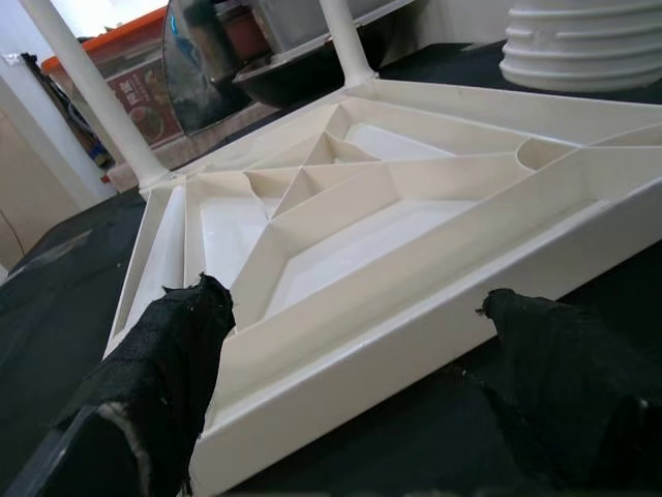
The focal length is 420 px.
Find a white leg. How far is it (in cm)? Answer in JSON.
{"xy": [111, 114], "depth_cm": 52.1}
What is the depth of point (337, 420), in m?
0.167
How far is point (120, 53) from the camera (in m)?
0.965
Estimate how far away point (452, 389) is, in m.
0.169
